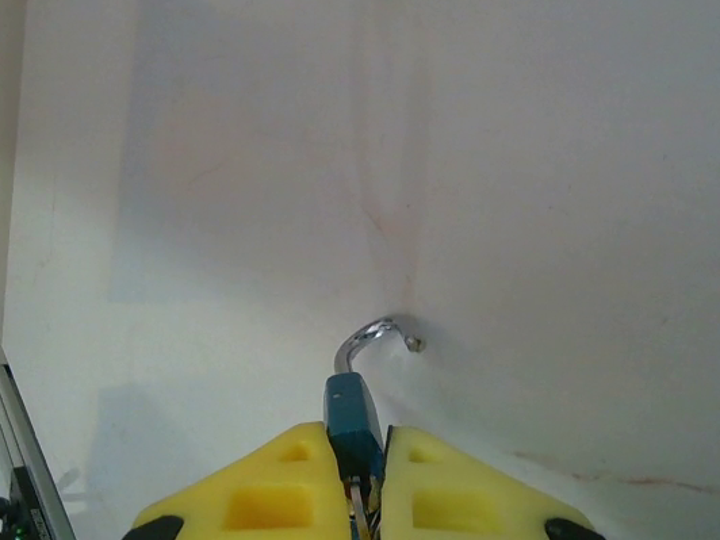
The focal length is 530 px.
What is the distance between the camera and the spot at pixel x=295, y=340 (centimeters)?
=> The camera is 16 centimeters from the spot at pixel x=295, y=340.
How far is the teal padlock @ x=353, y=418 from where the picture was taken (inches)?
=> It's roughly 4 inches from the lens.
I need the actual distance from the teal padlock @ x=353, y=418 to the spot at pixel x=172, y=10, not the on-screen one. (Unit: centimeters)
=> It's about 23 centimeters.
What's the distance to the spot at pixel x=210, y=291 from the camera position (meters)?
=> The depth is 0.21 meters.
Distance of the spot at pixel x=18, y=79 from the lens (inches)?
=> 23 inches, roughly.
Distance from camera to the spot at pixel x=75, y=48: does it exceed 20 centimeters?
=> Yes.
